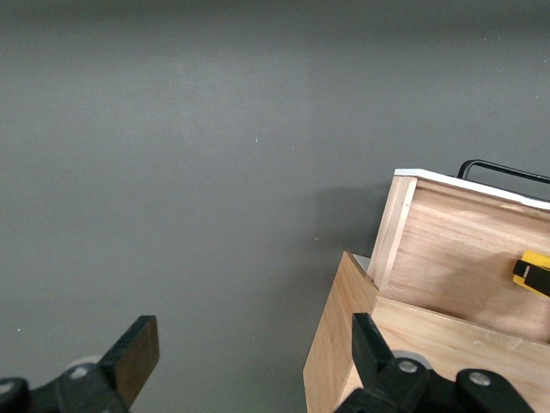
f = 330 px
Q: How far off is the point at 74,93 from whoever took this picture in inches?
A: 22.3 in
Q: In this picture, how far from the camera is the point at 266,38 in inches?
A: 21.6 in
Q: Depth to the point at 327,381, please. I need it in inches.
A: 19.3 in
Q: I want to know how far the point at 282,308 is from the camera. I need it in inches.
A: 24.9 in
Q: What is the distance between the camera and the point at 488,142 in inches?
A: 22.7 in
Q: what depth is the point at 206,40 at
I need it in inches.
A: 21.7 in
